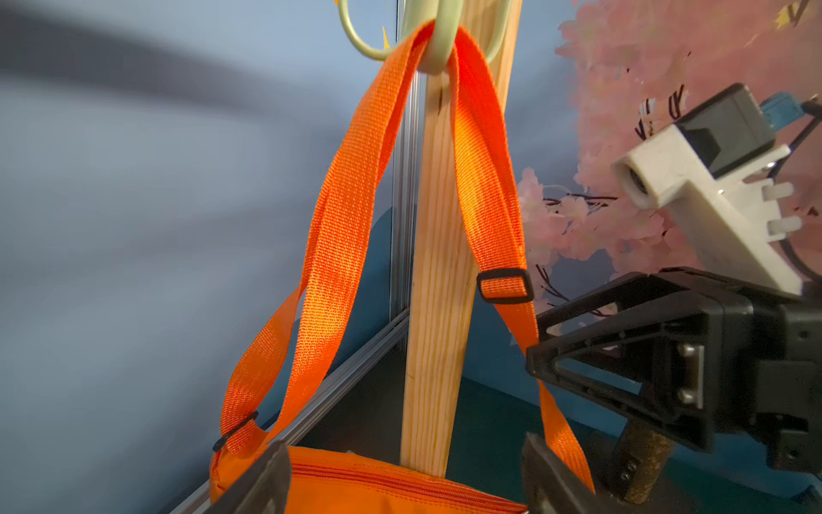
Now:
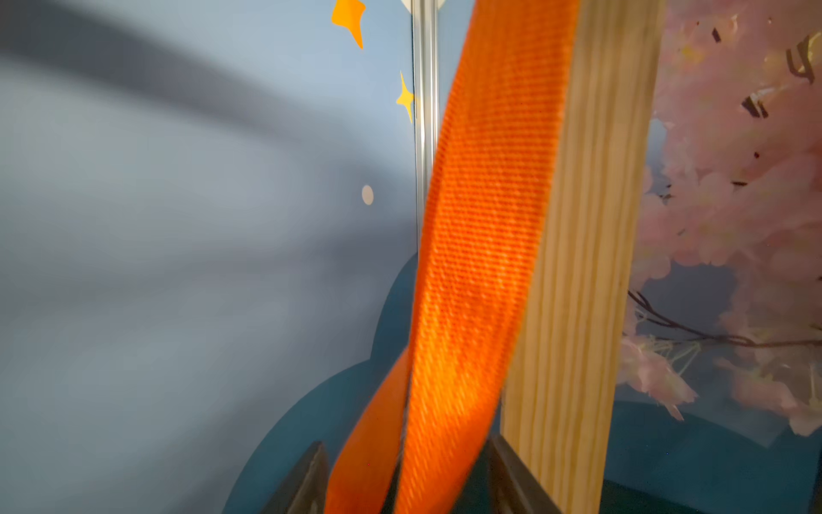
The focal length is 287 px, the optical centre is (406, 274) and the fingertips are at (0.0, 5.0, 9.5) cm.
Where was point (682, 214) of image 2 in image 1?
[565, 220]
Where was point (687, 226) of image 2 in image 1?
[567, 230]
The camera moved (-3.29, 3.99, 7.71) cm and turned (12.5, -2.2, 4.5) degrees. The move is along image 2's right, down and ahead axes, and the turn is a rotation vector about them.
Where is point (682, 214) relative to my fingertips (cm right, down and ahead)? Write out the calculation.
Match in image 1: (565, 220)
Lens distortion: small
With the camera's turn undone = (565, 220) rotated by (-12.5, 2.2, -4.5) degrees = (574, 270)
Shift in x = 574 - 682 = -108 px
Pixels from centre = 574 - 406 = 168 px
Depth = (focal length × move right - pixels from centre × move ahead) / shift = (287 × (-3.29) - 168 × 7.71) / (-108) = (-944.23 - 1295.28) / (-108) = -2239.51 / (-108) = 20.7 cm
Right of the camera ≈ 19.9 cm
Down from the camera ≈ -4.1 cm
Offset = (right, down, depth) - fingertips = (19.9, -4.1, 20.7) - (0.0, 5.0, 9.5) = (19.9, -9.1, 11.2) cm
Would closing now pinch that exact spot? no
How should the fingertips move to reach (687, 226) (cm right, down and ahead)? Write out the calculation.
Match in image 1: (567, 230)
Lens distortion: small
With the camera's turn undone = (567, 230) rotated by (-12.5, 2.2, -4.5) degrees = (578, 280)
Shift in x = 578 - 687 = -109 px
Pixels from centre = 578 - 406 = 172 px
Depth = (focal length × move right - pixels from centre × move ahead) / shift = (287 × (-3.29) - 172 × 7.71) / (-109) = (-944.23 - 1326.12) / (-109) = -2270.35 / (-109) = 20.8 cm
Right of the camera ≈ 20.4 cm
Down from the camera ≈ -3.3 cm
Offset = (right, down, depth) - fingertips = (20.4, -3.3, 20.8) - (0.0, 5.0, 9.5) = (20.4, -8.3, 11.3) cm
Would closing now pinch that exact spot? no
